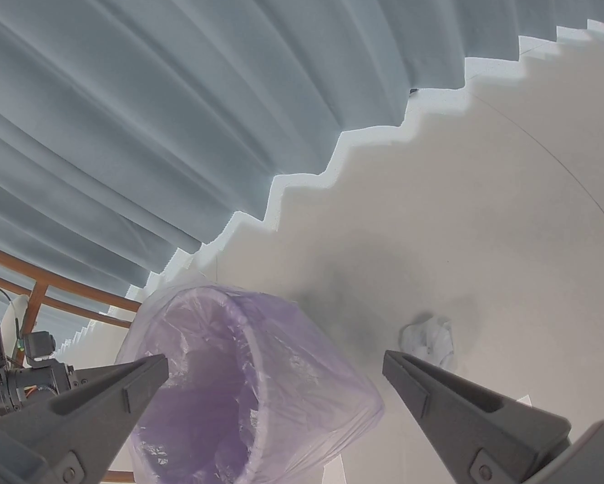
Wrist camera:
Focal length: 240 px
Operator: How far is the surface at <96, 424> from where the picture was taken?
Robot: 39 mm
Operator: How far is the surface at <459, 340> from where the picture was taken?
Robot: 280 mm
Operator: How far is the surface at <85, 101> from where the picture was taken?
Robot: 303 mm
